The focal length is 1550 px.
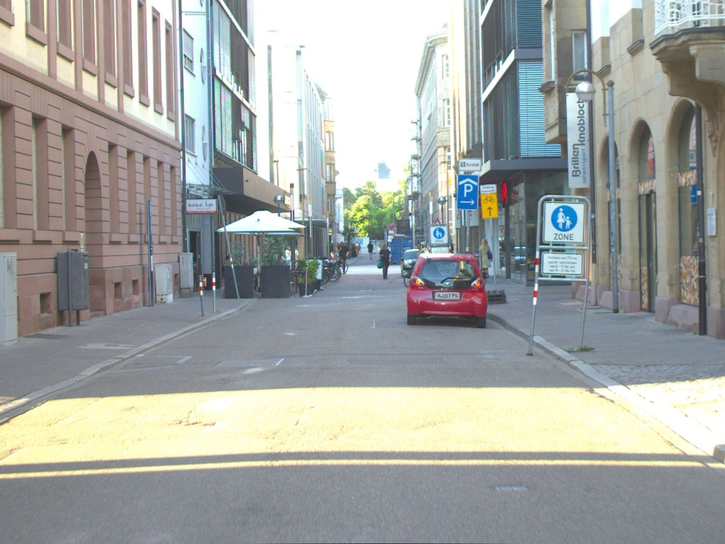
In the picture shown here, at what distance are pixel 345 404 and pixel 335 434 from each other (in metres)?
2.35

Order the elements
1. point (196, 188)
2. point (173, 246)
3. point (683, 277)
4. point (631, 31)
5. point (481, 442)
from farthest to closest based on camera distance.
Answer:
1. point (196, 188)
2. point (173, 246)
3. point (631, 31)
4. point (683, 277)
5. point (481, 442)

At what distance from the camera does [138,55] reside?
40.6 meters

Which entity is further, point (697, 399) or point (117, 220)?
point (117, 220)

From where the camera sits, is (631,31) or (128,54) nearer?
(631,31)

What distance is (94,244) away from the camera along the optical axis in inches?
1303

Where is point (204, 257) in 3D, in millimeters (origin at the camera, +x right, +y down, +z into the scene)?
(-5008, -450, 49183)

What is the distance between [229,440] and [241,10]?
53081 mm

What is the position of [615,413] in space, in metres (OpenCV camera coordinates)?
(2.40, 1.34, 14.76)

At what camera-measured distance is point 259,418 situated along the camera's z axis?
14.5 meters

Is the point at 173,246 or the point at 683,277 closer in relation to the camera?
the point at 683,277

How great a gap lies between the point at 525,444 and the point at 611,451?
2.43 feet

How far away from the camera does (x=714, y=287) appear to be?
2500 centimetres

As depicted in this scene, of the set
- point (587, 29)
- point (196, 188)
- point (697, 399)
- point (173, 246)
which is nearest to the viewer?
point (697, 399)

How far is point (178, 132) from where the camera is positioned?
46308 millimetres

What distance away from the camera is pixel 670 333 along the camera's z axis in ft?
82.8

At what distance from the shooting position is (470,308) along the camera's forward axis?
3077cm

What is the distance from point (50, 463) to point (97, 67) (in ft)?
74.9

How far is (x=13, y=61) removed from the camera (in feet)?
85.3

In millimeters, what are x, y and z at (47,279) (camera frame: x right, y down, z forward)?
(-5736, 128, 28290)

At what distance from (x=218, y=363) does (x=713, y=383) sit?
24.8 feet

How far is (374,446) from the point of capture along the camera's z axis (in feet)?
40.5

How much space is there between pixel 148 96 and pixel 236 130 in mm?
20912
